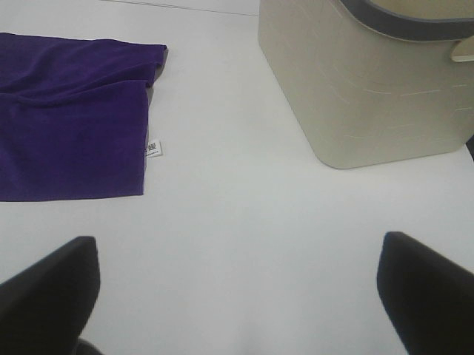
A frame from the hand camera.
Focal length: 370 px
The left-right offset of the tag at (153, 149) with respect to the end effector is 9.5 cm to the left.
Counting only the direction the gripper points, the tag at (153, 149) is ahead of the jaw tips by 33.1 cm.
